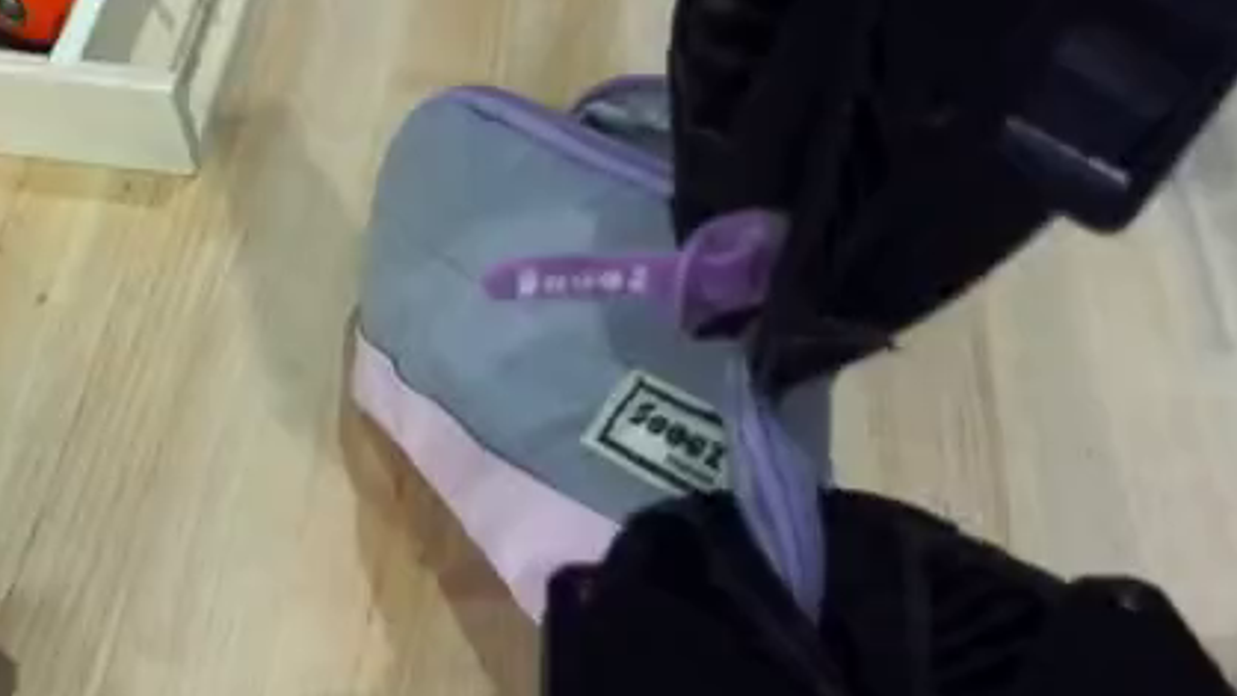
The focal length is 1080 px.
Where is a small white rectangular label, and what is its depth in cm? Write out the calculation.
Pixel: (655, 430)
Edges: (647, 477), (688, 395)
Span in pixels = sqrt((688 - 647)^2 + (477 - 395)^2) = 92 px
Actual span ≈ 1.7 cm
Depth = focal length * actual span / span in pixels = 1080 * 1.7 / 92 = 20.0 cm
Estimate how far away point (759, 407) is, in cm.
17.6
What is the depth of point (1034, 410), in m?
0.37
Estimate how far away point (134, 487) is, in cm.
33.6
